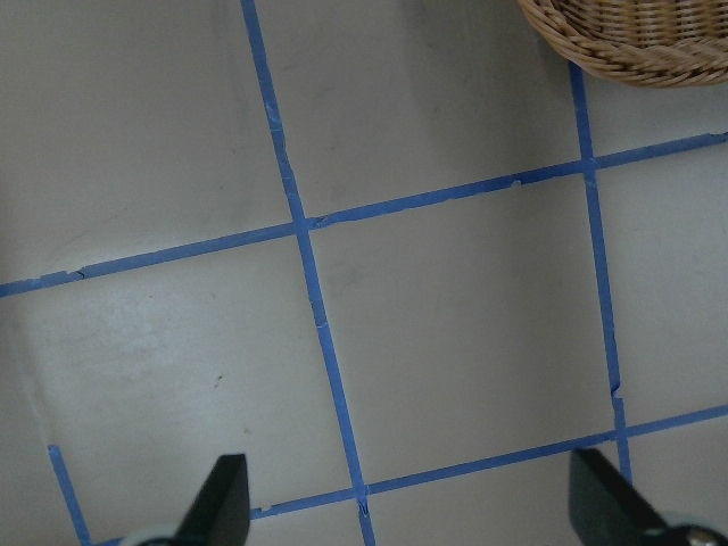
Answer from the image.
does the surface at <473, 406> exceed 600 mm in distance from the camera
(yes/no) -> No
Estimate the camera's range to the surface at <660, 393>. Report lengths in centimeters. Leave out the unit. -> 46.5
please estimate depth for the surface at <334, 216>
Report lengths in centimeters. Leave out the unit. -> 42.3
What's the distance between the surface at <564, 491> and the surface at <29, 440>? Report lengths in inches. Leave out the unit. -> 18.5
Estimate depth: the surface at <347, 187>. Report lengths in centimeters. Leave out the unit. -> 41.9
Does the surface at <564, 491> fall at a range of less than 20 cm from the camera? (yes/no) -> No
